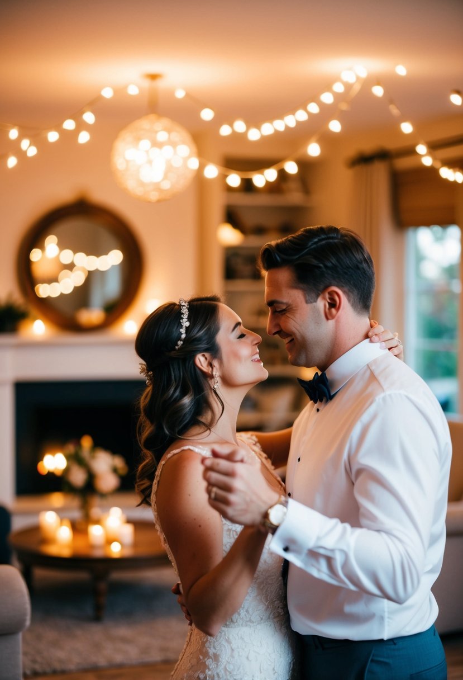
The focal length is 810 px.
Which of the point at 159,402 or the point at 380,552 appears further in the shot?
the point at 159,402

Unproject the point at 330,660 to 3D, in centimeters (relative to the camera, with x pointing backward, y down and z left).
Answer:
(-175, 69, -21)

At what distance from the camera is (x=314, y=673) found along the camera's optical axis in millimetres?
1812

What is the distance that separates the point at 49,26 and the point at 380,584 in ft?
10.2

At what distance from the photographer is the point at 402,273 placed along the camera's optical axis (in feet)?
20.6

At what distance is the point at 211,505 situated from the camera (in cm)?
140

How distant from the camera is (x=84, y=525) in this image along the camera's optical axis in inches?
188

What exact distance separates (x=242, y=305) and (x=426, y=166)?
1986 mm

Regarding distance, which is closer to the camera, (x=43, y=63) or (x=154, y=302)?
(x=43, y=63)

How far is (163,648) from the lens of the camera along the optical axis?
156 inches

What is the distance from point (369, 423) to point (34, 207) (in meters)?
5.15

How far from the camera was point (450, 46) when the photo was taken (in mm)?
4008

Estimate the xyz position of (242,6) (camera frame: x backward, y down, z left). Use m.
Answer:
(-3.41, -1.41, -0.05)

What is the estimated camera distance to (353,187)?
6.30 m

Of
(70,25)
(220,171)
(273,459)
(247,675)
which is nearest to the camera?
(247,675)

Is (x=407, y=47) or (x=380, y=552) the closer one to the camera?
(x=380, y=552)

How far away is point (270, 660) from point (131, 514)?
4388 mm

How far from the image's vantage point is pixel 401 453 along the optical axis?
1510mm

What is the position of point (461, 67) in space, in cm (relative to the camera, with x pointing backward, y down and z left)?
(-441, -149, -126)

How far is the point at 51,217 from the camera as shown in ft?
20.5

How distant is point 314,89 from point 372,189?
54.2 inches

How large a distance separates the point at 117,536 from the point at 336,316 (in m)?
3.03

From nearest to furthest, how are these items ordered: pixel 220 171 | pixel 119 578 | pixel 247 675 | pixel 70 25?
pixel 247 675, pixel 70 25, pixel 119 578, pixel 220 171
